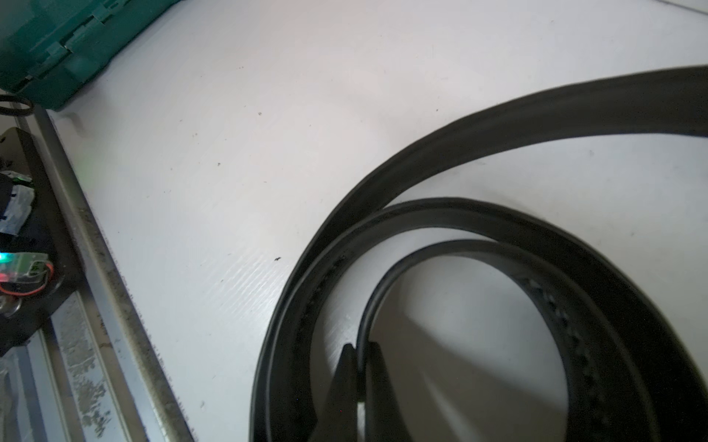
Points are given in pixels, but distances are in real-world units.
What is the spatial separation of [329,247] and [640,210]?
141 millimetres

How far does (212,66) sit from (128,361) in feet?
0.71

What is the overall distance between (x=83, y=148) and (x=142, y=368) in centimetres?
20.7

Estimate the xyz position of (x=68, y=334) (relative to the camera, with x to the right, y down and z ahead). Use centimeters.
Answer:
(-19.5, 7.3, 16.8)

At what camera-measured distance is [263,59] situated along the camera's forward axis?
207 millimetres

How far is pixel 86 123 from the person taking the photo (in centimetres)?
24.1

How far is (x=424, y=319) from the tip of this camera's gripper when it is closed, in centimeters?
3.7

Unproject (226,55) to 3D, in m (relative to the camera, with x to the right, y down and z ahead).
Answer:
(-0.115, -0.135, 0.220)

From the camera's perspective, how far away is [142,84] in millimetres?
237

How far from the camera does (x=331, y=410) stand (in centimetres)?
6.3

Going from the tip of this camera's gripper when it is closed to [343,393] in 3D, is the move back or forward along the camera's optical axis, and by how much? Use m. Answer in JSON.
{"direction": "back", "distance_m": 0.026}

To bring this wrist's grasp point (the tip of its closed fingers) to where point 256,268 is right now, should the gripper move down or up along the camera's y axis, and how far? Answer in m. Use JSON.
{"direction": "up", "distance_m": 0.023}

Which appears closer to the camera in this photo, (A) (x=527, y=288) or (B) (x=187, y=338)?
(A) (x=527, y=288)

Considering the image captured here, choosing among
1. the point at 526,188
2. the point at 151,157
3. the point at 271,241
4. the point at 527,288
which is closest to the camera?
the point at 527,288

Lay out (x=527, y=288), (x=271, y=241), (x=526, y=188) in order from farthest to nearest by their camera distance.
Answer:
(x=271, y=241) > (x=526, y=188) > (x=527, y=288)

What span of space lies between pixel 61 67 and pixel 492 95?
15.32 inches

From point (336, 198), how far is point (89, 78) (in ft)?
1.05

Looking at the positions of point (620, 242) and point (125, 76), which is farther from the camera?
point (125, 76)

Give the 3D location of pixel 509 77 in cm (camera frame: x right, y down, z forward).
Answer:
(9.2, -7.9, 14.9)

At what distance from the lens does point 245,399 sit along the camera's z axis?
4.84 inches

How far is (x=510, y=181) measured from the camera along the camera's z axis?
0.13 metres

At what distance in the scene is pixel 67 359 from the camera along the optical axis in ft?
0.53

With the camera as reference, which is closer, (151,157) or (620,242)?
(620,242)

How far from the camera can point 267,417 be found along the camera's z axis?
93 millimetres

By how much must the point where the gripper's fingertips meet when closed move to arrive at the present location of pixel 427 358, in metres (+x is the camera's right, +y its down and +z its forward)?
(0.031, 0.007, 0.014)

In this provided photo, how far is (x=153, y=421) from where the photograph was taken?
133 millimetres

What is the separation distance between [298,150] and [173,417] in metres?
0.16
